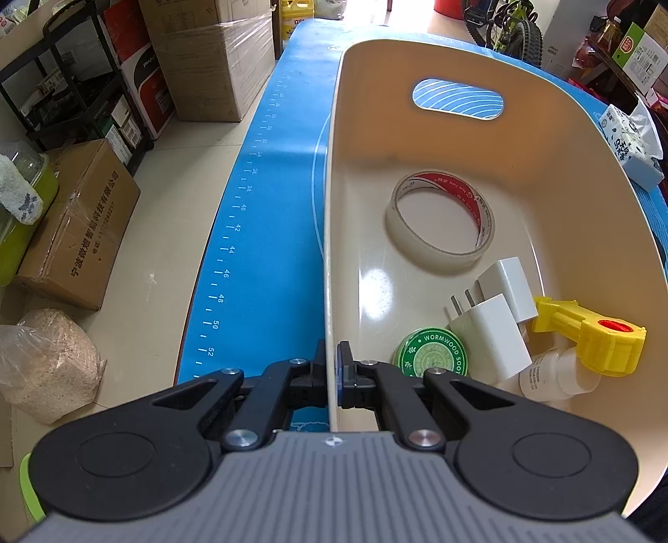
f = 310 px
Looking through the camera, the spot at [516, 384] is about 19cm away.
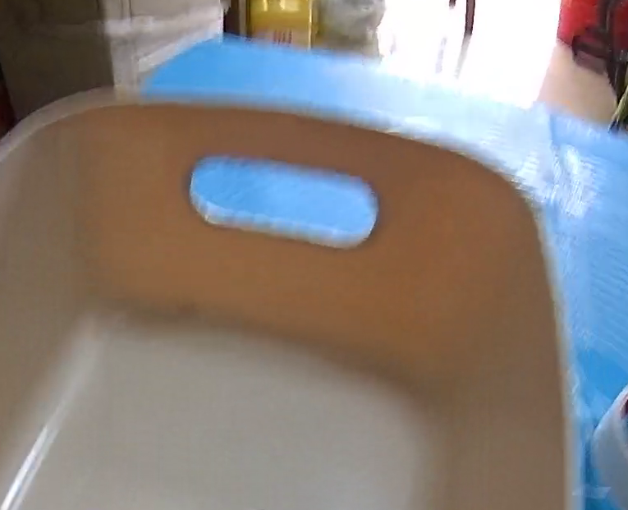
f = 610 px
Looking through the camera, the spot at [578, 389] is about 30cm away.
